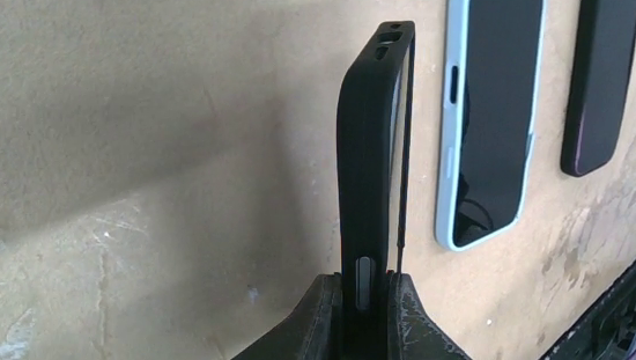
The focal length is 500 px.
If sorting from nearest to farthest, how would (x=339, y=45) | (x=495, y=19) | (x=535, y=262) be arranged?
(x=339, y=45) < (x=495, y=19) < (x=535, y=262)

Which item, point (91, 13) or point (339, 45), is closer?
point (91, 13)

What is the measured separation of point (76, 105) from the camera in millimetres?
161

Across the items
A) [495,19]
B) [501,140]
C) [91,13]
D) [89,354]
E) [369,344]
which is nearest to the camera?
[369,344]

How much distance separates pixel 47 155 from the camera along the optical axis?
16.0 cm

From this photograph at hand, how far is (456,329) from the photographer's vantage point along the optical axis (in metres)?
0.325

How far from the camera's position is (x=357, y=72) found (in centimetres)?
10.8

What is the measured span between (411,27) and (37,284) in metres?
0.140

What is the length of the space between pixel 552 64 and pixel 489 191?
10.3 cm

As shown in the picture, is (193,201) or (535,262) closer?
(193,201)

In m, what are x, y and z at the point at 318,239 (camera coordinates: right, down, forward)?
(0.001, 0.027, 0.231)

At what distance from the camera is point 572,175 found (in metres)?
0.355

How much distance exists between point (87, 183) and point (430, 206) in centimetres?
17.2

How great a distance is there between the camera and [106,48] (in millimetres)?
162

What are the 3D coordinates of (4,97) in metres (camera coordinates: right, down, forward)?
(-0.085, -0.022, 0.151)

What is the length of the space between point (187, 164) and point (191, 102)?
0.022 metres

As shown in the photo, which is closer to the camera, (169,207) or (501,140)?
(169,207)

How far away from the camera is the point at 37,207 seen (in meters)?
0.162

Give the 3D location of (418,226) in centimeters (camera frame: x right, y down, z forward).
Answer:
(5.6, 2.6, 27.2)

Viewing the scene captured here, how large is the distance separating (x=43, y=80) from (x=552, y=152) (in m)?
0.312

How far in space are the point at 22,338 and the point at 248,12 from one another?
5.11 inches

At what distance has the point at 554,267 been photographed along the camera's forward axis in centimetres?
39.6

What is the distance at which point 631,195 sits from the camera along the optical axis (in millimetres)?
467
